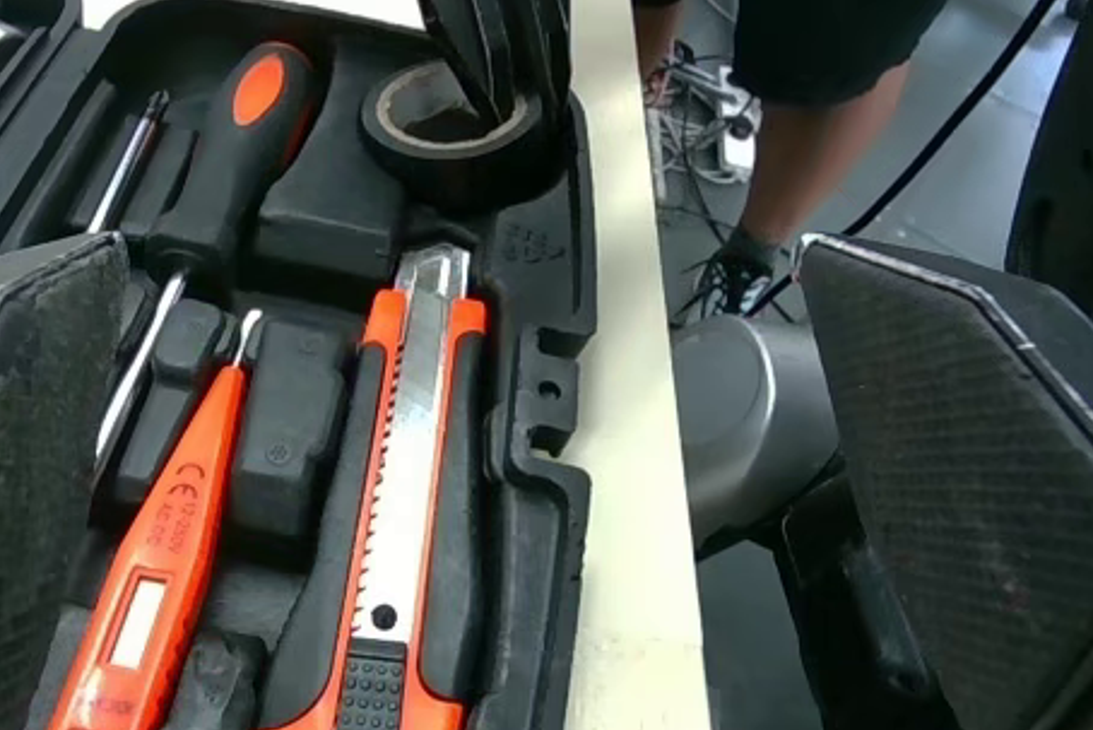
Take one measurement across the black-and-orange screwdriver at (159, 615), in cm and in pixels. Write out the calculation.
Actual span: about 1.8 cm
Edges: (103, 593), (192, 628)
Span in the image = sqrt((192 - 103)^2 + (628 - 593)^2) = 96 px
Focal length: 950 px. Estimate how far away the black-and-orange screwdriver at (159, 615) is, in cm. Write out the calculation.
Distance from the camera = focal length * actual span / span in the image = 950 * 1.8 / 96 = 17.8 cm
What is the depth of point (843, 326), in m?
0.092
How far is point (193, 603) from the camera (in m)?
0.181
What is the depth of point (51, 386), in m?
0.076
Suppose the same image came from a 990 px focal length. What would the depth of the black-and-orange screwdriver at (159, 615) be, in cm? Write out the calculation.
Distance from the camera = focal length * actual span / span in the image = 990 * 1.8 / 96 = 18.6 cm
